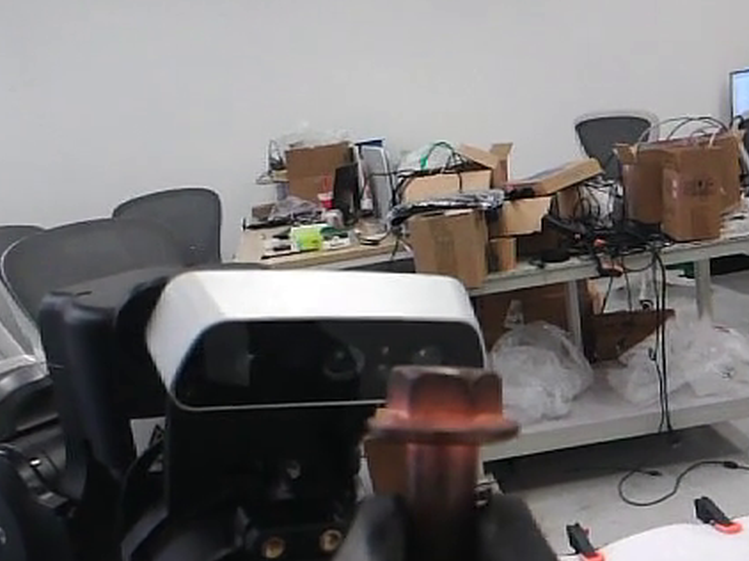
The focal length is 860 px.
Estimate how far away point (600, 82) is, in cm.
484.2
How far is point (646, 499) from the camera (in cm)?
269.7
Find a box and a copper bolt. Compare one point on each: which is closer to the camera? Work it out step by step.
Box: pixel (449, 242), depth ≈ 253.9 cm
Copper bolt: pixel (444, 410), depth ≈ 10.5 cm
Compare the depths: 10.5 < 253.9
Answer: copper bolt
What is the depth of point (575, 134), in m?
4.860
